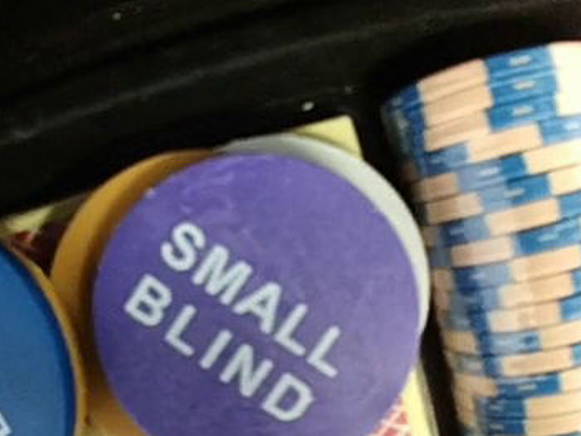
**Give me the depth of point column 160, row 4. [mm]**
Depth: 74 mm.

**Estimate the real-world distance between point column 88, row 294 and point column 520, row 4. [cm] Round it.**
Around 8 cm, point to point.

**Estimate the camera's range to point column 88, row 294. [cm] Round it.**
Maybe 8 cm.

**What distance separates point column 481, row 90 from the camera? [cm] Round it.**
Roughly 7 cm.

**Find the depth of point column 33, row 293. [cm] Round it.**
About 7 cm from the camera.

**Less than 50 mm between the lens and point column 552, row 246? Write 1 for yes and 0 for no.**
0

